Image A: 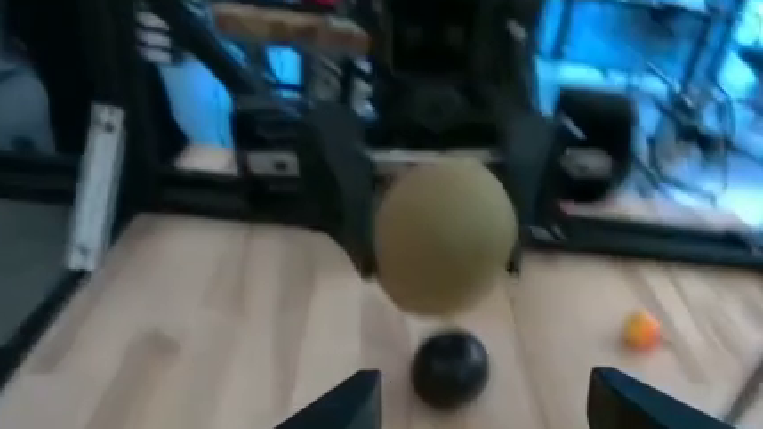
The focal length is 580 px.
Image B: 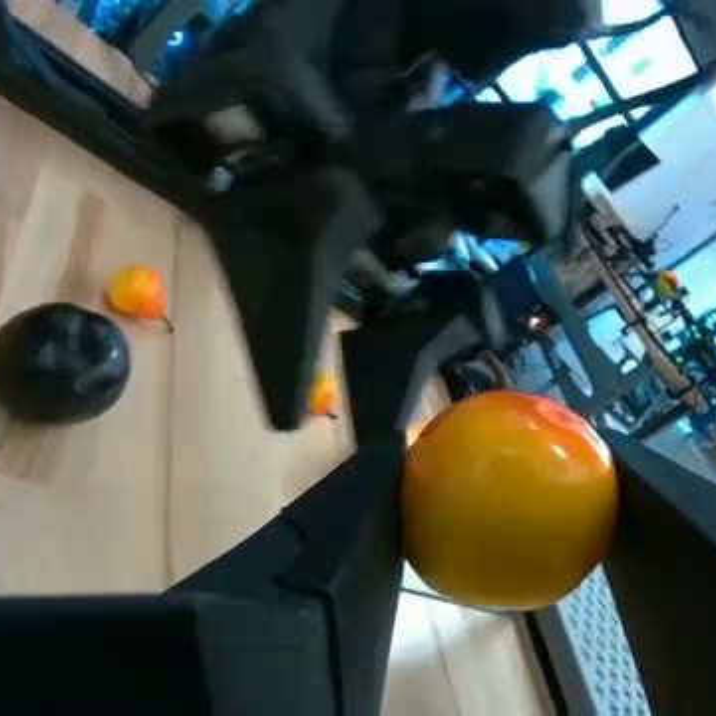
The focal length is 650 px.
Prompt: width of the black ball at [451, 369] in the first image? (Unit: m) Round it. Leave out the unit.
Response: 0.05

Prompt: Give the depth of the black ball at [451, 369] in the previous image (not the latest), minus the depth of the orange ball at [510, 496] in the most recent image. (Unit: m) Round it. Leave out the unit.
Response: 0.32

